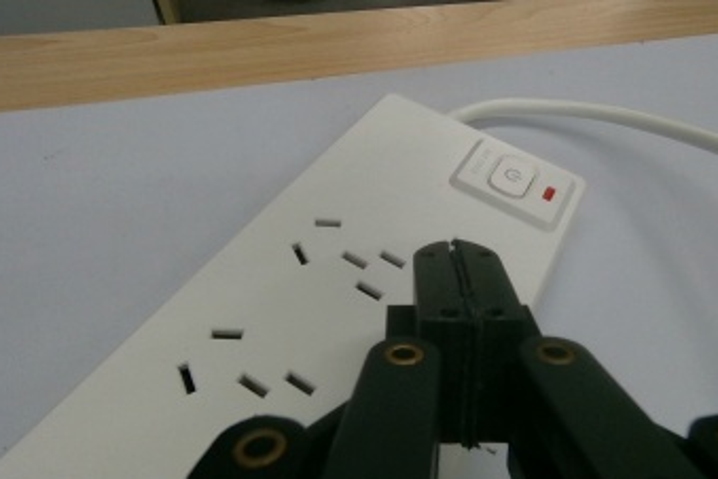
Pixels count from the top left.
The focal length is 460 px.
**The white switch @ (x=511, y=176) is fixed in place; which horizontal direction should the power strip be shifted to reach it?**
right

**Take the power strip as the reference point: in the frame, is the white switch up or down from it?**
up

